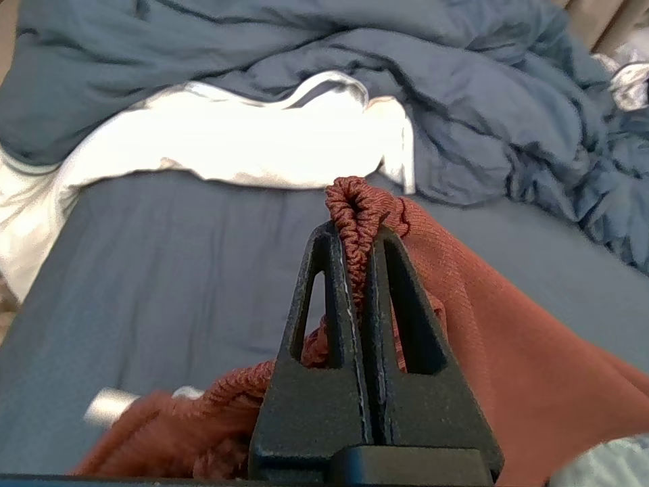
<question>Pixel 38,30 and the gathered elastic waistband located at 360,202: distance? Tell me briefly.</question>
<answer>62.4cm</answer>
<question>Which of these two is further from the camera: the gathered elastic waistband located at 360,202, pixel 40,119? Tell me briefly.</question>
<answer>Pixel 40,119, by depth.</answer>
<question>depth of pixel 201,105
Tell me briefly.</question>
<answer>Looks like 59.4cm.</answer>
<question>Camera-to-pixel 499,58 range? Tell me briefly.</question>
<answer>Roughly 87.5cm from the viewpoint.</answer>
